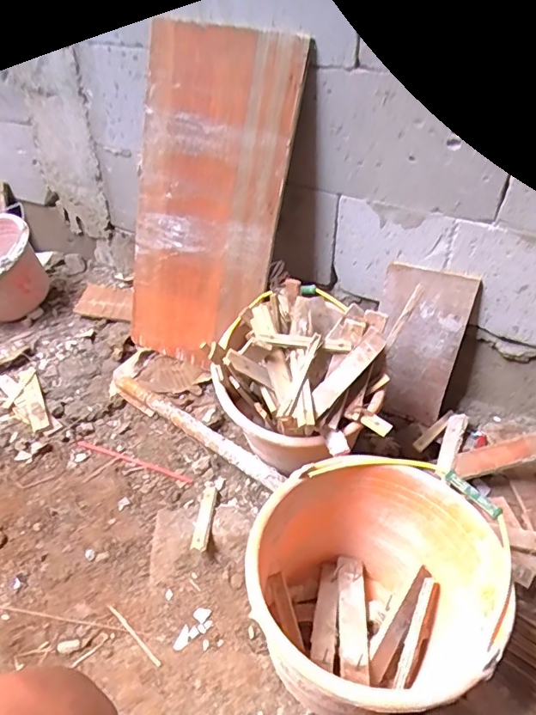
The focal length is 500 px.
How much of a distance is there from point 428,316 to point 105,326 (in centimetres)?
77.9

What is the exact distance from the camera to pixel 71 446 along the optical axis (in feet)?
3.298

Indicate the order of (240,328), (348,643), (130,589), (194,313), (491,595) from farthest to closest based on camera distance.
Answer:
(194,313)
(240,328)
(130,589)
(348,643)
(491,595)

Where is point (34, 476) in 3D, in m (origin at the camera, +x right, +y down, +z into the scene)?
(-0.443, 0.226, 0.943)

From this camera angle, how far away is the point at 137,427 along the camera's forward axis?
41.32 inches

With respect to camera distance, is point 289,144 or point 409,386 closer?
point 289,144

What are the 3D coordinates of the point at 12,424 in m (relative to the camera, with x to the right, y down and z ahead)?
(-0.530, 0.138, 1.028)

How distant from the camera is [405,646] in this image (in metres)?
0.662

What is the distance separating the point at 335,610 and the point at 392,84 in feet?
2.619

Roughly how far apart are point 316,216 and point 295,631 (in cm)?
72.9

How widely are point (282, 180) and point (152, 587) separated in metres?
0.713

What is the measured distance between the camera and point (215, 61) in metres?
0.854

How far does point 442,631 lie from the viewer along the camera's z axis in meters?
0.656

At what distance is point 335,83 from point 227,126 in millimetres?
199

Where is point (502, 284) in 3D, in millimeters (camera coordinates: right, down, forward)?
(418, -131, 885)

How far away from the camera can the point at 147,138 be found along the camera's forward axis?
3.157 feet

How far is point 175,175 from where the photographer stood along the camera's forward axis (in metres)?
0.962

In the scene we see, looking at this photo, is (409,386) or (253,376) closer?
(253,376)

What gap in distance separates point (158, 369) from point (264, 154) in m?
0.533

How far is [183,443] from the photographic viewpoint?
39.65 inches

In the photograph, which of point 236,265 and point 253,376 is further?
point 236,265

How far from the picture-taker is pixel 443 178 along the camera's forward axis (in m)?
0.822

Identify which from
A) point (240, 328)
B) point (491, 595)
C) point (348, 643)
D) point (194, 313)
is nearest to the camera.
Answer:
point (491, 595)
